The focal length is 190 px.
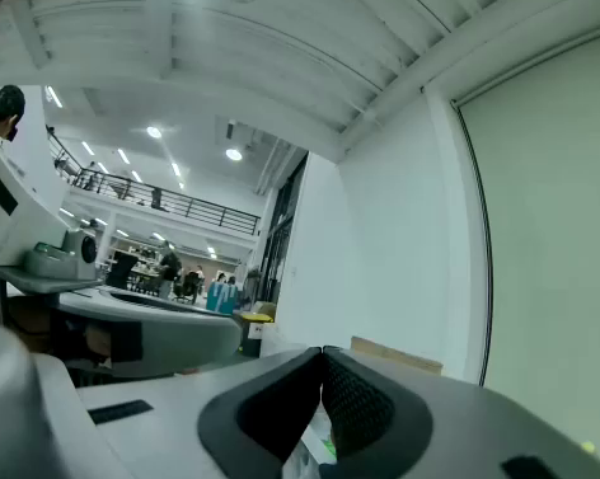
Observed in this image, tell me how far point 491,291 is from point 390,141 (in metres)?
1.28

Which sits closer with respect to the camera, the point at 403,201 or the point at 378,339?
the point at 378,339

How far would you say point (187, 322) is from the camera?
90mm

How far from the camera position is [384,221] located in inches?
46.03

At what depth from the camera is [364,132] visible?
1699 millimetres

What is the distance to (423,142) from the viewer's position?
1.01m

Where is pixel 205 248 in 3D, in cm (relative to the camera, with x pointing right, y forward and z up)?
(-319.1, 621.7, -27.4)

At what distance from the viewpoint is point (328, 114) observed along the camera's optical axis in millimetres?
1824

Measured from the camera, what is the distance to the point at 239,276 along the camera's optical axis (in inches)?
235.31

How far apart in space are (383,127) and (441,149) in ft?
2.74

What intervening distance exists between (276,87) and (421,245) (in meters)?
1.88

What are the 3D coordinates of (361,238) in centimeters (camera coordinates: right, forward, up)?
(45.0, 135.1, 1.1)

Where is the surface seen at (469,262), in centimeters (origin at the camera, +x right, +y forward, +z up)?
(66.4, 57.8, -8.3)

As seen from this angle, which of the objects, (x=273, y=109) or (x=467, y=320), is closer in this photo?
(x=467, y=320)

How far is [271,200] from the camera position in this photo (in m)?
6.83

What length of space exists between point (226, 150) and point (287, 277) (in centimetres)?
475.0

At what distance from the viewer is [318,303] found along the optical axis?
1651 mm

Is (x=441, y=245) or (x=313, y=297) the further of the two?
(x=313, y=297)

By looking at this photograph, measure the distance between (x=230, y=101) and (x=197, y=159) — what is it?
207.06 inches

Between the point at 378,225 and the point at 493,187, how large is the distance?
2.407ft

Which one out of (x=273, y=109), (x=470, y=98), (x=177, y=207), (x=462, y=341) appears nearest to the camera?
(x=462, y=341)

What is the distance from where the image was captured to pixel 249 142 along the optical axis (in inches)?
204.99

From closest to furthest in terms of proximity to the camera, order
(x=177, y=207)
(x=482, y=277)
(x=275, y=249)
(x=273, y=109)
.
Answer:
(x=482, y=277), (x=273, y=109), (x=275, y=249), (x=177, y=207)
